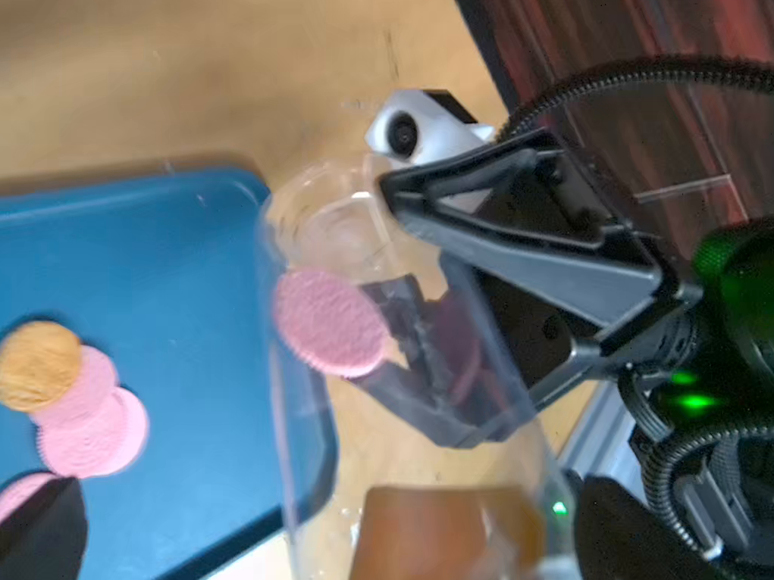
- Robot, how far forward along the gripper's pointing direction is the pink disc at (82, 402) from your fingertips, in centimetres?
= 14
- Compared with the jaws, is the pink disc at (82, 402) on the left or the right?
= left
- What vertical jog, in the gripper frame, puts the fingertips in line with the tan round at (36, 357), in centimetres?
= 9 down
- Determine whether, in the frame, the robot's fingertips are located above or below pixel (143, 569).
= above
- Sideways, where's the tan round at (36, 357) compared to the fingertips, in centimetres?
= 15 to the left
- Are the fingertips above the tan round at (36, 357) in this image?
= no
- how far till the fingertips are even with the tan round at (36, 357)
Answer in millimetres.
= 145
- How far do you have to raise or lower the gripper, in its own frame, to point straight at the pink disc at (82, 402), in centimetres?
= 12 down
